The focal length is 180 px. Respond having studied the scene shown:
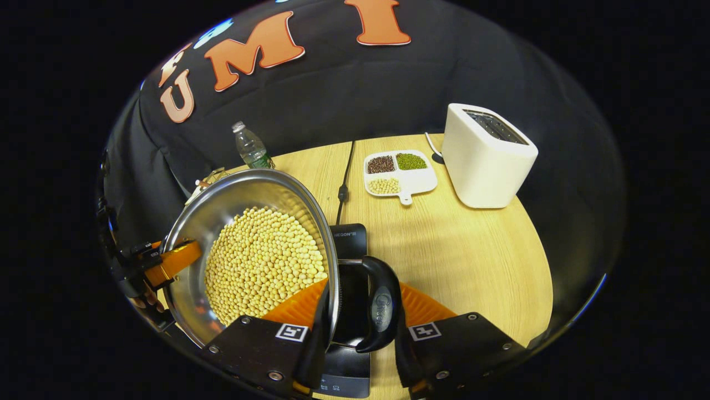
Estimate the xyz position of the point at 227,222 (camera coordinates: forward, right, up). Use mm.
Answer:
(216, -193, -32)

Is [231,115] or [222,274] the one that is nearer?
[222,274]

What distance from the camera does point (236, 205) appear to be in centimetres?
21.1

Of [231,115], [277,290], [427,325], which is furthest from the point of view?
[231,115]

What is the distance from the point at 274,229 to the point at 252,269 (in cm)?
6.3

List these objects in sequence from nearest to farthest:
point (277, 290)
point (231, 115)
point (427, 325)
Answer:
point (427, 325)
point (277, 290)
point (231, 115)

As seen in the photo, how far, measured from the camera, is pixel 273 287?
157 millimetres

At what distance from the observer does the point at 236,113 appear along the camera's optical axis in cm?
37.5

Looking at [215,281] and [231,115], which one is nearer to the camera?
[215,281]

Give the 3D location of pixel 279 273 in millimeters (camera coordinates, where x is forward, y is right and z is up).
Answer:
(166, -83, -84)

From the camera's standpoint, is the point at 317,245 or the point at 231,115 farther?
the point at 231,115

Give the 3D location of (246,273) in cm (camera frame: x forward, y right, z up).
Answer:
(16.6, -12.9, -9.2)

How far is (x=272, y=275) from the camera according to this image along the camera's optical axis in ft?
0.538

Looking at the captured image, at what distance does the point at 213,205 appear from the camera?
0.634ft

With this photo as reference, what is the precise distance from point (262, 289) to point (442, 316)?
17.9cm

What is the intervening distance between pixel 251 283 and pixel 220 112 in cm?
55.6

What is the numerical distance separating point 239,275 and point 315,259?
0.352 ft

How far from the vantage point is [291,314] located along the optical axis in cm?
8.4

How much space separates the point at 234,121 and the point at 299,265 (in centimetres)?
53.6

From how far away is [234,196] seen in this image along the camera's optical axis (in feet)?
0.661

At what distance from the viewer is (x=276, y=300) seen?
149 millimetres

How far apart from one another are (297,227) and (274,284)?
0.080m

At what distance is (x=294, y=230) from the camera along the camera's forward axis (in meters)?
0.197
